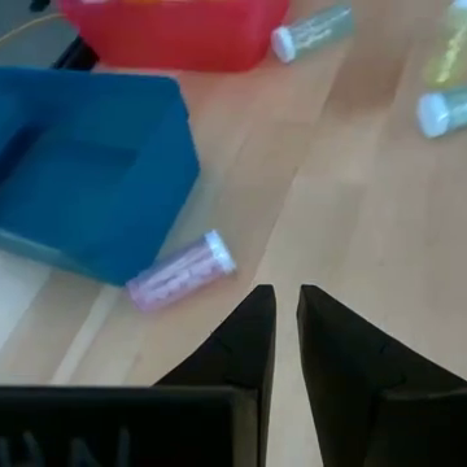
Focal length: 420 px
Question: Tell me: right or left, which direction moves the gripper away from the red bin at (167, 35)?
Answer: right

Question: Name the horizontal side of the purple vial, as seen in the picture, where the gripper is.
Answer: right

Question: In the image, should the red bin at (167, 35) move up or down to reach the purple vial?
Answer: down

